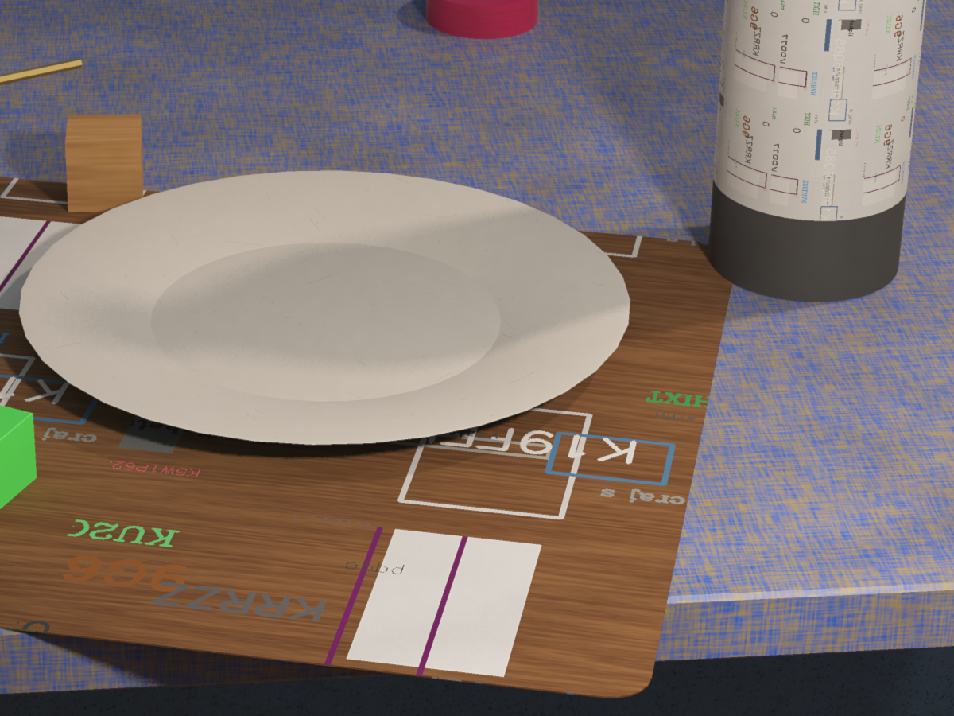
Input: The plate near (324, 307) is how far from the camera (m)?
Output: About 1.26 metres
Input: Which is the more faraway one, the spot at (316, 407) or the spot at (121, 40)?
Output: The spot at (121, 40)
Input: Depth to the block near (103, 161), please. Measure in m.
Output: About 1.34 metres
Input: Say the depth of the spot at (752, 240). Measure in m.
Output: About 1.28 metres
